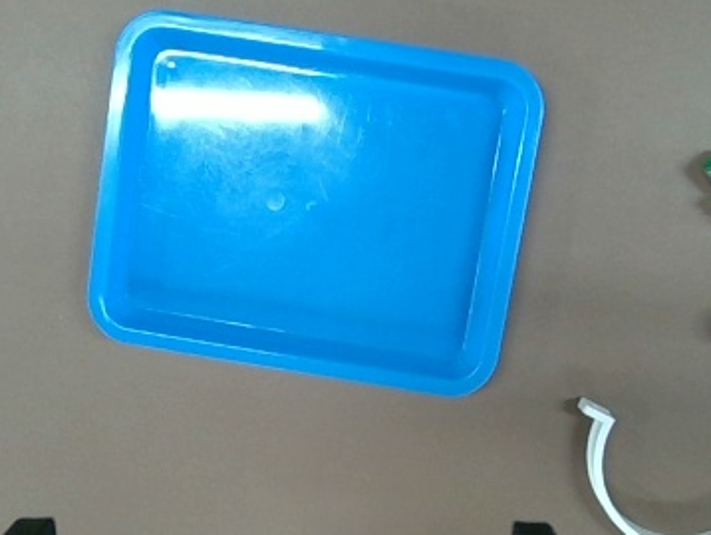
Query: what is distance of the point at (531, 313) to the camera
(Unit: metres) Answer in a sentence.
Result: Seen from the camera, the point at (531, 313) lies at a depth of 0.64 m.
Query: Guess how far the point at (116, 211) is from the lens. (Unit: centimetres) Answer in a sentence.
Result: The z-distance from the camera to the point at (116, 211) is 61 cm.
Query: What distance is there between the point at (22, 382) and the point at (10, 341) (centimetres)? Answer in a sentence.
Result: The segment joining the point at (22, 382) and the point at (10, 341) has a length of 4 cm.
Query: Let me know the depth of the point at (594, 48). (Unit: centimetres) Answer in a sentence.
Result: From where the picture was taken, the point at (594, 48) is about 61 cm away.
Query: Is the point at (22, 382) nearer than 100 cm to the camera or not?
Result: yep
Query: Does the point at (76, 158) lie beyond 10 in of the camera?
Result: yep
